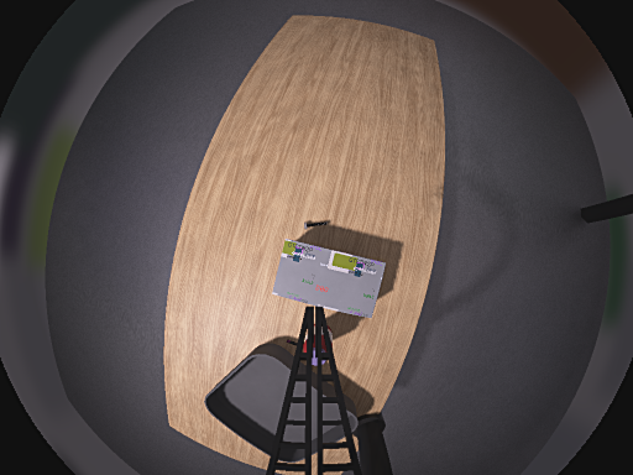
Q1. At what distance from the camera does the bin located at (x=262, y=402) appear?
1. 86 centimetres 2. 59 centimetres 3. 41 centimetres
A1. 3.

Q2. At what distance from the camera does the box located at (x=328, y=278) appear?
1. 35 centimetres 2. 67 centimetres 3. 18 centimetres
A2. 1.

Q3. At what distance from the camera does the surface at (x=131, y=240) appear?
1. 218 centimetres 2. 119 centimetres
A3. 2.

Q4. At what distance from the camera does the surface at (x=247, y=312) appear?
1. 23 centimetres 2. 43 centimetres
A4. 2.

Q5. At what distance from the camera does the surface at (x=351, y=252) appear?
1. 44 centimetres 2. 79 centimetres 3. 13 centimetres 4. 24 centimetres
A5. 1.

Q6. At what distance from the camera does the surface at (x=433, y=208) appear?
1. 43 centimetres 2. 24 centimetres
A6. 1.

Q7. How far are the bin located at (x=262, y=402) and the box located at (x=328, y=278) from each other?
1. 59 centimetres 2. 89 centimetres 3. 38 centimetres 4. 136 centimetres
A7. 3.

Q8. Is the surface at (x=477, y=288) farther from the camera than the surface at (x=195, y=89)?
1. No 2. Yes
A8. 1.

